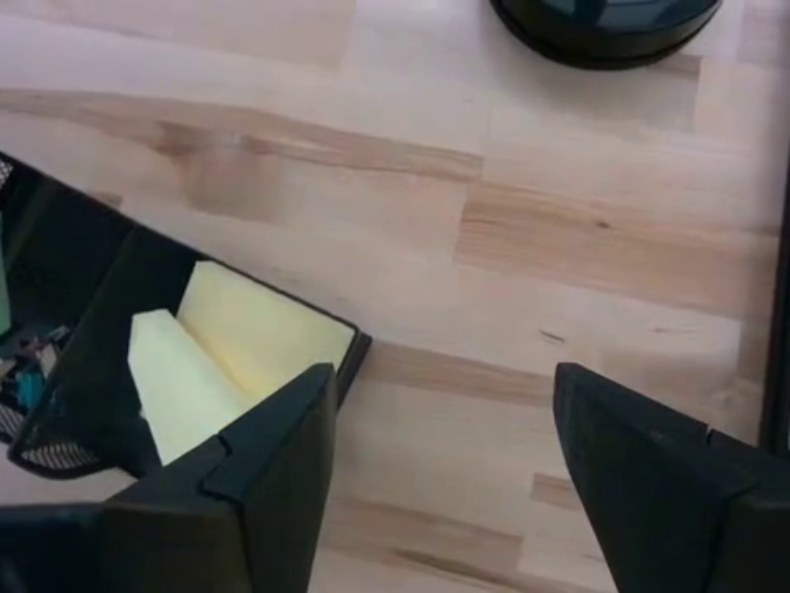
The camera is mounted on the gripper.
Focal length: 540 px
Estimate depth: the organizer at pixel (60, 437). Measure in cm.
21.9
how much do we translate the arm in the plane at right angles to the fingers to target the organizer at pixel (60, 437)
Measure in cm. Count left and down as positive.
15.4, 7.7
